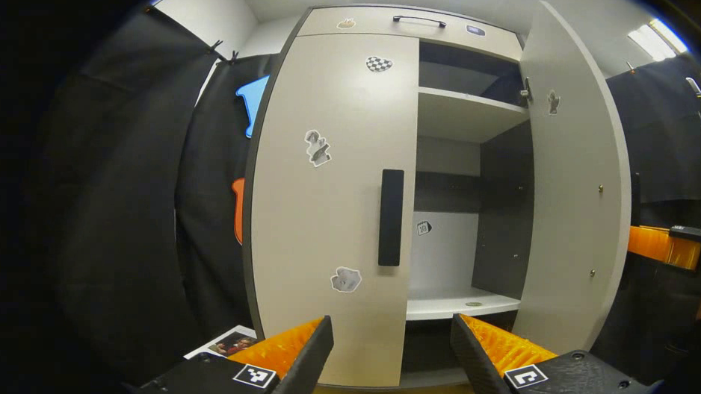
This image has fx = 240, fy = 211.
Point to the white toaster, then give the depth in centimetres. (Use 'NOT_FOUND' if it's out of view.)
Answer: NOT_FOUND
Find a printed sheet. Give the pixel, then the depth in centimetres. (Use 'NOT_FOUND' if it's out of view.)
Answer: x=225, y=344, 45.2 cm
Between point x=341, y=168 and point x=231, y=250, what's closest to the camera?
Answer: Of point x=341, y=168 and point x=231, y=250, the lower depth value goes to point x=341, y=168.
